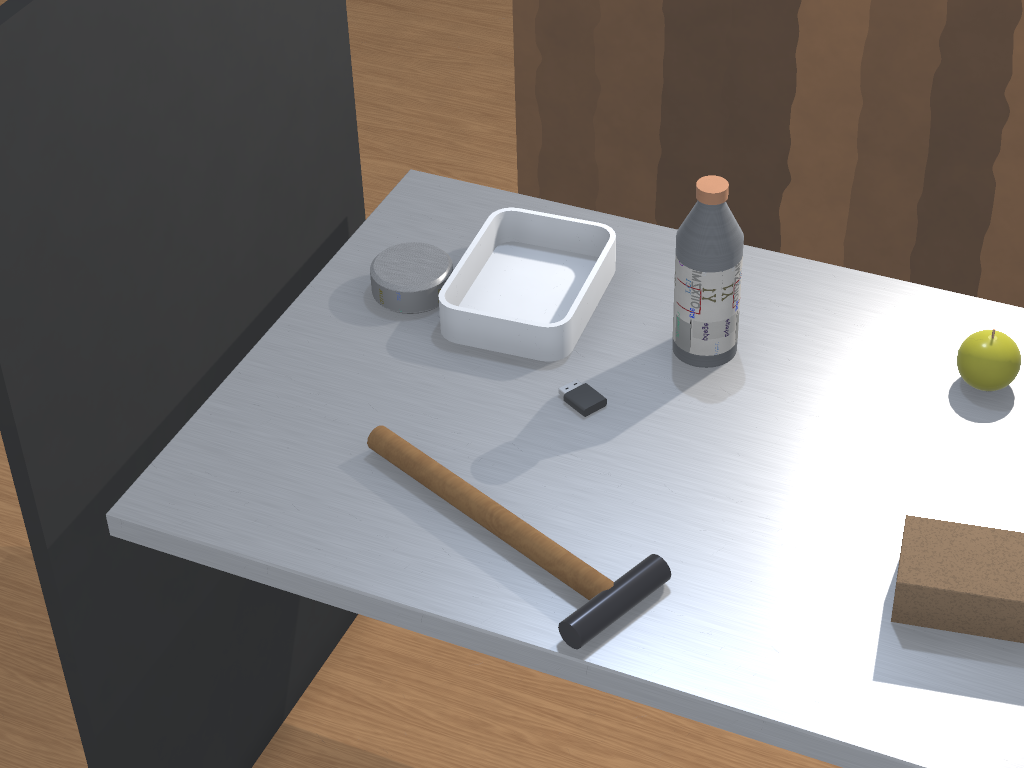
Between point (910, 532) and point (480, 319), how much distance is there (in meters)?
0.488

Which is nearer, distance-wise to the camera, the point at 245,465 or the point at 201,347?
the point at 245,465

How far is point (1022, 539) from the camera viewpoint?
157.5 cm

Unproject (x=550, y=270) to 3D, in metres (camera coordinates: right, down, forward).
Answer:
(0.040, -0.118, 1.965)

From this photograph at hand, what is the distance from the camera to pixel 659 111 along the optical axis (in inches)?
91.37

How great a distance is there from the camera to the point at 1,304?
1.596 m

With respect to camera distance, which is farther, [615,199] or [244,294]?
[615,199]

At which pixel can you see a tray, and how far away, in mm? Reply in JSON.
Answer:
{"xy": [528, 284], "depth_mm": 1947}

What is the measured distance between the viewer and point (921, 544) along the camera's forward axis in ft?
5.162

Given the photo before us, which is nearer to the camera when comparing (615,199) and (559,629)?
(559,629)

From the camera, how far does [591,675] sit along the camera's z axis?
5.087ft

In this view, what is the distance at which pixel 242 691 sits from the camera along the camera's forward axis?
2222mm

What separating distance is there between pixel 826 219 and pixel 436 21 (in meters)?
1.618

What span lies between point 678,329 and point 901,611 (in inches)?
15.57

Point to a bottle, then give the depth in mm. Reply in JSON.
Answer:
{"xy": [707, 279], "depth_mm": 1771}

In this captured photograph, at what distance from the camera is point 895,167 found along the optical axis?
222.9 cm

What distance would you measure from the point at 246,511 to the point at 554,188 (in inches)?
35.44

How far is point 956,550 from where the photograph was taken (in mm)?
1567

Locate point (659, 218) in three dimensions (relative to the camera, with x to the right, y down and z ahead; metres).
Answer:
(0.189, -0.213, 2.419)
